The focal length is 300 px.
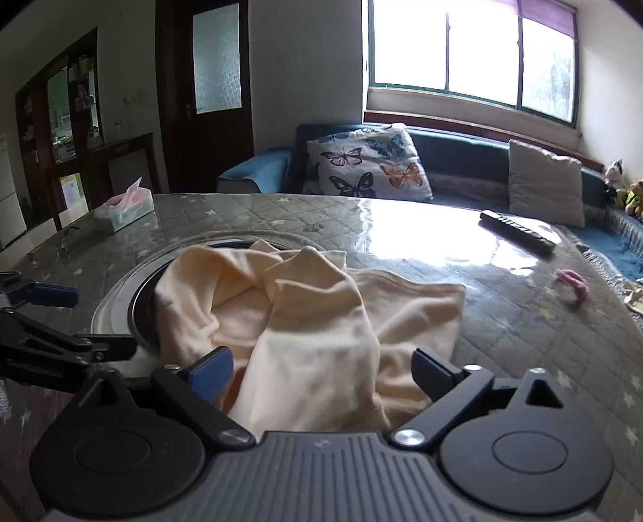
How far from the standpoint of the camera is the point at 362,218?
1.665ft

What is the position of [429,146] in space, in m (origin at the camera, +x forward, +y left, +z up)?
(1.621, -0.660, 0.821)

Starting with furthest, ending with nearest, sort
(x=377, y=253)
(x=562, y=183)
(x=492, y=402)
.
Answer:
1. (x=562, y=183)
2. (x=377, y=253)
3. (x=492, y=402)

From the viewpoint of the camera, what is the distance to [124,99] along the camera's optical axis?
1891mm

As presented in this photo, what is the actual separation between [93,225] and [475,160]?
6.336 ft

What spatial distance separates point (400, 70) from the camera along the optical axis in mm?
2074

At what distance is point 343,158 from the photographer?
1.50m

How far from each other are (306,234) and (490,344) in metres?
0.31

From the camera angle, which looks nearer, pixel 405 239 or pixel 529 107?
pixel 405 239

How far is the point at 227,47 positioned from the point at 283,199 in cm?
233.7

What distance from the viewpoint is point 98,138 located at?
2.08 metres

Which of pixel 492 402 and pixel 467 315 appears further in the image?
pixel 467 315

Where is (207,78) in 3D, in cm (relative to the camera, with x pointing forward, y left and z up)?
(205.8, 101.7, 178.1)

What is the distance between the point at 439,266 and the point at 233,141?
7.437 feet

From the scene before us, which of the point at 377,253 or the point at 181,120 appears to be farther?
the point at 181,120

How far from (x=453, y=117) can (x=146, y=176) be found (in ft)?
9.02

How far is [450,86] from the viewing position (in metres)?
2.04

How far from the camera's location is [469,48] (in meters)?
1.78

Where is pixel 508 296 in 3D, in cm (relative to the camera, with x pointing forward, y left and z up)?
(32.1, -23.3, -2.1)

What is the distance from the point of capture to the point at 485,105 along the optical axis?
1.93 m

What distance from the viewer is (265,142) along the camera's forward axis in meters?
1.97

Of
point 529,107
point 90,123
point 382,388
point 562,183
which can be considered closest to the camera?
point 382,388

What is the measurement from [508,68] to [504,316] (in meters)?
2.84
